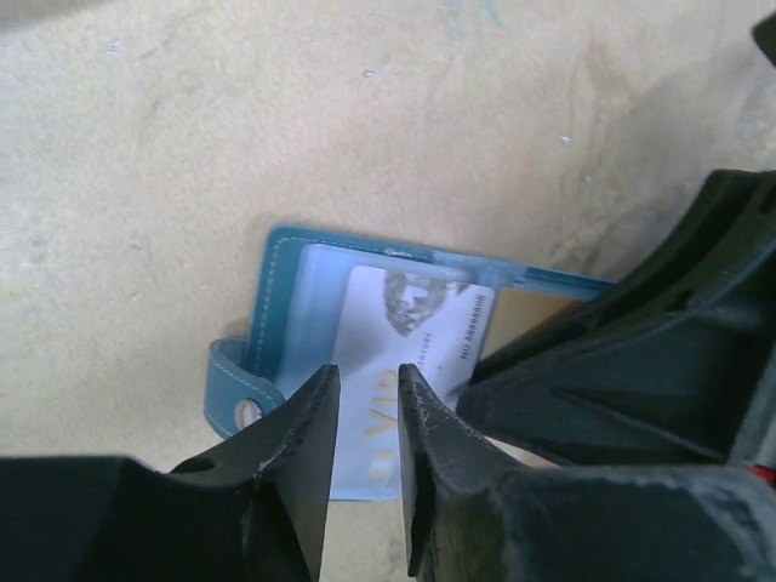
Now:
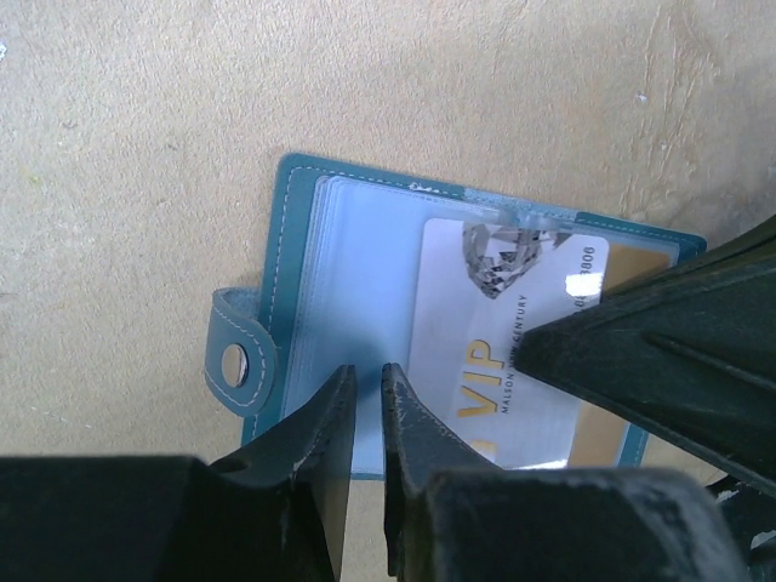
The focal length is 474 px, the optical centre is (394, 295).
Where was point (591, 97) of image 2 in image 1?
[517, 145]
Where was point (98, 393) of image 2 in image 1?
hidden
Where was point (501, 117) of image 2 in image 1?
[436, 175]
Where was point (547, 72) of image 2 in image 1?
[475, 128]
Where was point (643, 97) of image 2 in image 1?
[566, 137]
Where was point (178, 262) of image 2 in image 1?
[157, 344]
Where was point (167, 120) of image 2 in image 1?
[128, 224]
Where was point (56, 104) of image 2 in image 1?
[24, 226]
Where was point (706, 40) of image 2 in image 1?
[620, 78]
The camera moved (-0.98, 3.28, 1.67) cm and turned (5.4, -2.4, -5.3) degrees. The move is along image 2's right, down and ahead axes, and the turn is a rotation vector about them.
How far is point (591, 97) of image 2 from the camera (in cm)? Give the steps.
In image 1: (517, 145)
Lens distortion: small
With the camera's turn undone = (517, 145) rotated by (-5.4, 2.4, 5.3) degrees = (546, 204)
Disparity in y = 204 - 97 = 107 px
Pixels from centre = 204 - 295 = -91 px
Depth = (focal length × move down - pixels from centre × move ahead) / disparity = (474 × 3.28 - (-91) × 1.67) / 107 = (1554.72 - (-151.97)) / 107 = 1706.69 / 107 = 16.0 cm
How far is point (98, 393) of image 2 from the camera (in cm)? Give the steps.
In image 1: hidden, so can't triangulate
Estimated depth ≈ 13.8 cm
